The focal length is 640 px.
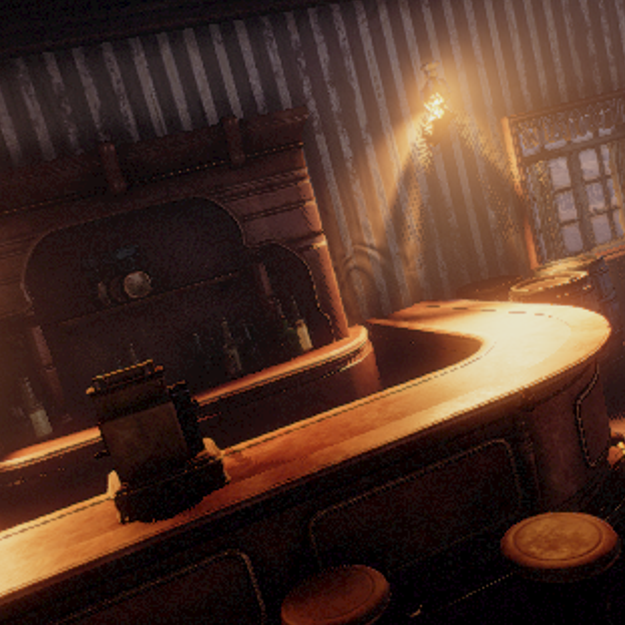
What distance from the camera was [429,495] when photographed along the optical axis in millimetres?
2985

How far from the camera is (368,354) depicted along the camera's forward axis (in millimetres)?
5339

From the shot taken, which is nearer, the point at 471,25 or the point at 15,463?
the point at 15,463

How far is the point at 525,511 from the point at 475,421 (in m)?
0.55

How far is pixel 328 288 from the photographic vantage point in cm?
540

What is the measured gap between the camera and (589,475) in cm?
342

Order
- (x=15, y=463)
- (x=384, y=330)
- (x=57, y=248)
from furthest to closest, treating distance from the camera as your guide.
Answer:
(x=384, y=330) → (x=57, y=248) → (x=15, y=463)

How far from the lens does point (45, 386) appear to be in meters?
4.74

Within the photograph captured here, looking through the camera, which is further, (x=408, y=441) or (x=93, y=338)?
(x=93, y=338)

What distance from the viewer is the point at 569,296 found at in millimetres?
4972

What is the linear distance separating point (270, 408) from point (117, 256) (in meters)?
1.62

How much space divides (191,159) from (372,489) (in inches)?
122

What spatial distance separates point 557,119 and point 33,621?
619cm

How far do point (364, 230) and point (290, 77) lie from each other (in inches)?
57.8

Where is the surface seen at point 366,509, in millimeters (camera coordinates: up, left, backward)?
(-900, -246, -2882)

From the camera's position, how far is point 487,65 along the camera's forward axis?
6.27m

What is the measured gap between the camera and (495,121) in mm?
6329

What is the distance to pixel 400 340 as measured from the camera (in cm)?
547

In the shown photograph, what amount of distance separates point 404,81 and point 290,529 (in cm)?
453

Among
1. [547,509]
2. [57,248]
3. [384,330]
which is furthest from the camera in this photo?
[384,330]

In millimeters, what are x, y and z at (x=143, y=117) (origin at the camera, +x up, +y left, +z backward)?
(1558, 1363, -5250)

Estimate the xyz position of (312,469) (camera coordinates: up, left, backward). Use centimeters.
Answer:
(-68, 0, -272)
